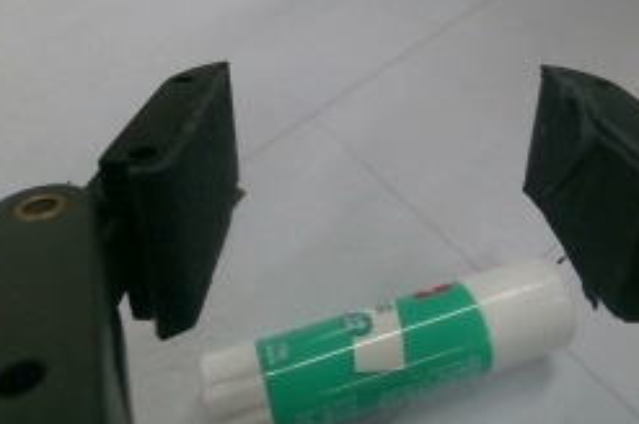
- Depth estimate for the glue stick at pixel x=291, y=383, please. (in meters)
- About 0.132 meters from the camera.
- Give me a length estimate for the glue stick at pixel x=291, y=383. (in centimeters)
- About 9.5 centimeters.
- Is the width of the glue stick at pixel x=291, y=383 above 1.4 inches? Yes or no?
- no
